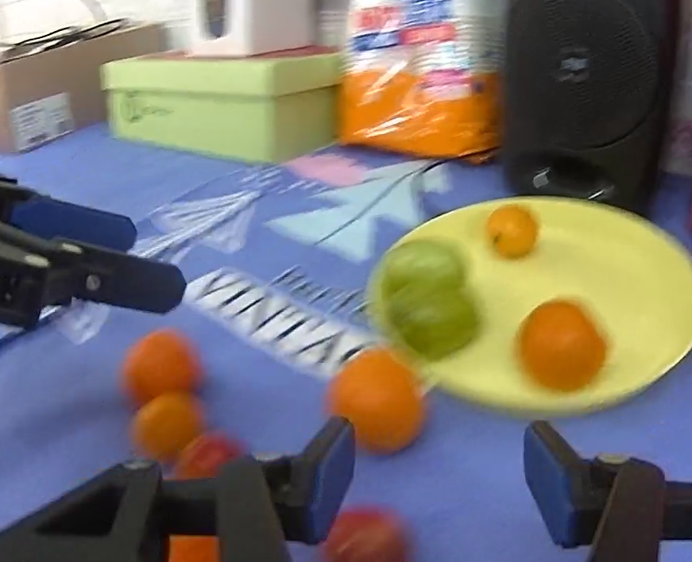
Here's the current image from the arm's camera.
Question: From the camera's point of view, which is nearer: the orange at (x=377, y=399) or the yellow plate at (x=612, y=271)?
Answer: orange

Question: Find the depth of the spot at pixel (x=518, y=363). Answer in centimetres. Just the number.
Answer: 28.0

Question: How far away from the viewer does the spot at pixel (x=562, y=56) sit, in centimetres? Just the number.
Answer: 35.9

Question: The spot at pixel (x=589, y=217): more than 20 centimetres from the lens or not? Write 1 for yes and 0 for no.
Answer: 1

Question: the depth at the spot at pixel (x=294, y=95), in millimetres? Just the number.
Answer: 508

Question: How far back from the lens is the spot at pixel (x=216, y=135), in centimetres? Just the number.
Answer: 54.8

